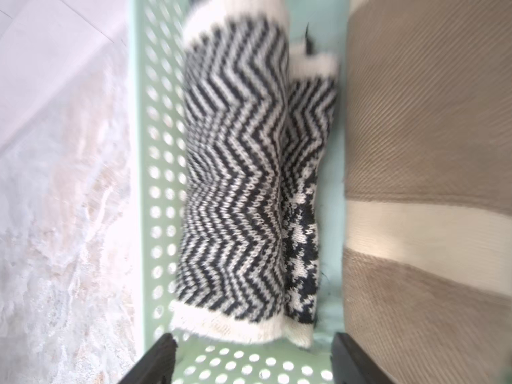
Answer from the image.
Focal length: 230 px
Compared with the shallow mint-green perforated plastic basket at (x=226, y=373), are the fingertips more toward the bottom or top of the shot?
Top
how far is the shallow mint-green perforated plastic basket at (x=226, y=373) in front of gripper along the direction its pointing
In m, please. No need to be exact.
0.04 m
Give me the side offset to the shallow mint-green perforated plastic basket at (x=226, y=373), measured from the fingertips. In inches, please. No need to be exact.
Left by 1 in
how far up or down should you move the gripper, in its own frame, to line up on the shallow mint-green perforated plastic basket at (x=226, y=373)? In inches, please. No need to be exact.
Down by 4 in
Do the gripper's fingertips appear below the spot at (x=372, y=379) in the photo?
No
